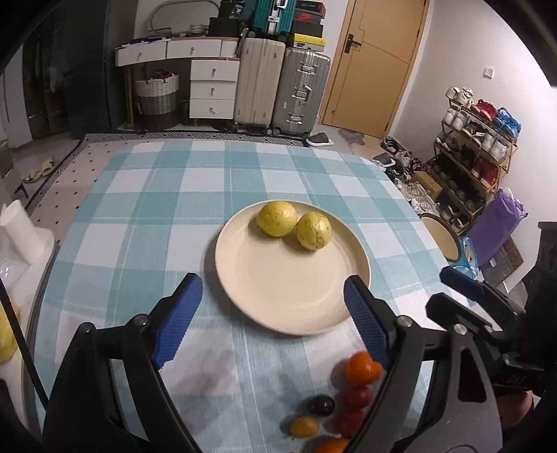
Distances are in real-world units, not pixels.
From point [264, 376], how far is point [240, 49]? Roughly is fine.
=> Close to 1.80 metres.
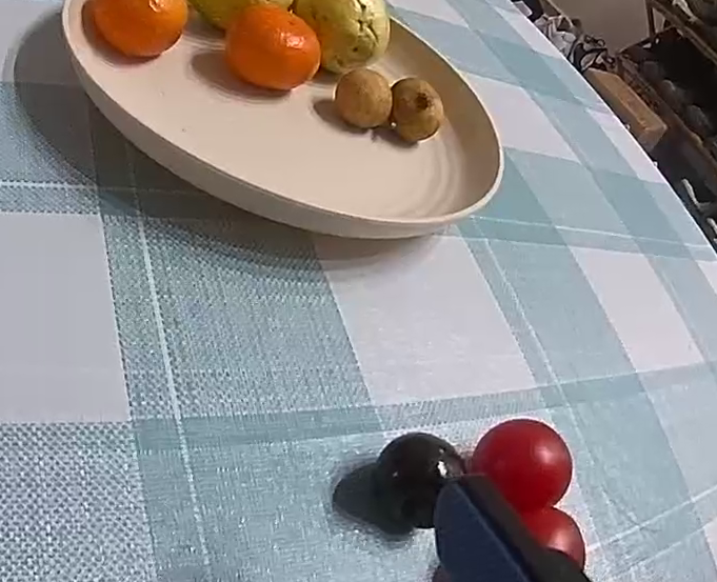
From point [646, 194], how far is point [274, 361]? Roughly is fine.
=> Close to 0.40 metres.
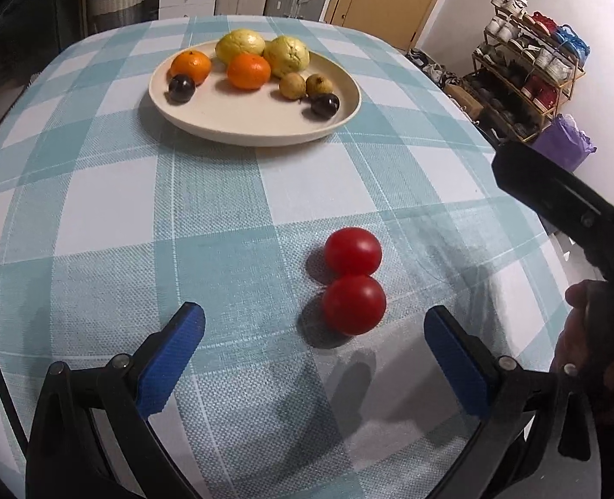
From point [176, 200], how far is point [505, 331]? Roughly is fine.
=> Close to 0.32 metres.
